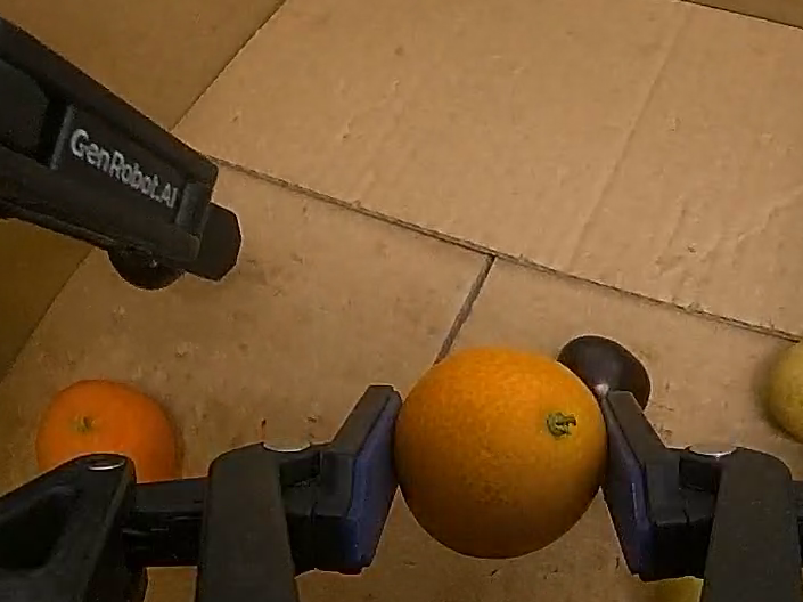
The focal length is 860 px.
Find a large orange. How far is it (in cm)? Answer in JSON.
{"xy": [500, 453], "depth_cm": 11.5}
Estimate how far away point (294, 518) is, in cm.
9.3
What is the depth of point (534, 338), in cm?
23.6
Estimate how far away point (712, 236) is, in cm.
24.6
